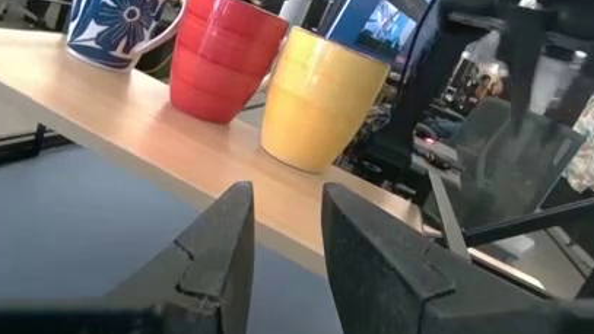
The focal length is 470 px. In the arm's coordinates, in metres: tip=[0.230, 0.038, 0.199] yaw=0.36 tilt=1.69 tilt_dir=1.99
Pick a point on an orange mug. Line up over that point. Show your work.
Orange mug: at (323, 96)
Going straight down, the gripper lands: below the image
Error right in the image ~ 0.049 m
Error up in the image ~ 0.250 m
Image right, in the arm's axes = (cos(yaw), sin(yaw)) = (cos(0.36), sin(0.36)) = (0.936, 0.352)
Image up, in the arm's axes = (-sin(yaw), cos(yaw)) = (-0.352, 0.936)
Move = error right * image right + error up * image up = 0.049 * (0.936, 0.352) + 0.250 * (-0.352, 0.936) = (-0.042, 0.251) m
Goal = tip + move = (0.230, 0.038) + (-0.042, 0.251) = (0.188, 0.289) m
Length of the move = sqrt((-0.042)**2 + 0.251**2) = 0.254 m
Already lined up (within 0.02 m)? 0.254 >= 0.02, so no
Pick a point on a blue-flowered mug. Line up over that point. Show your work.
Blue-flowered mug: at (114, 3)
Going straight down, the gripper lands: below the image
Error right in the image ~ -0.142 m
Error up in the image ~ 0.330 m
Image right, in the arm's axes = (cos(yaw), sin(yaw)) = (cos(0.36), sin(0.36)) = (0.936, 0.352)
Image up, in the arm's axes = (-sin(yaw), cos(yaw)) = (-0.352, 0.936)
Move = error right * image right + error up * image up = -0.142 * (0.936, 0.352) + 0.330 * (-0.352, 0.936) = (-0.249, 0.259) m
Goal = tip + move = (0.230, 0.038) + (-0.249, 0.259) = (-0.019, 0.297) m
Length of the move = sqrt((-0.249)**2 + 0.259**2) = 0.359 m
Already lined up (within 0.02 m)? 0.359 >= 0.02, so no
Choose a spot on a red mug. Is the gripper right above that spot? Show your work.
Red mug: at (229, 53)
Going straight down, the gripper lands: below the image
Error right in the image ~ -0.029 m
Error up in the image ~ 0.287 m
Image right, in the arm's axes = (cos(yaw), sin(yaw)) = (cos(0.36), sin(0.36)) = (0.936, 0.352)
Image up, in the arm's axes = (-sin(yaw), cos(yaw)) = (-0.352, 0.936)
Move = error right * image right + error up * image up = -0.029 * (0.936, 0.352) + 0.287 * (-0.352, 0.936) = (-0.128, 0.258) m
Goal = tip + move = (0.230, 0.038) + (-0.128, 0.258) = (0.102, 0.296) m
Length of the move = sqrt((-0.128)**2 + 0.258**2) = 0.288 m
Lined up (within 0.02 m)? 0.288 >= 0.02, so no
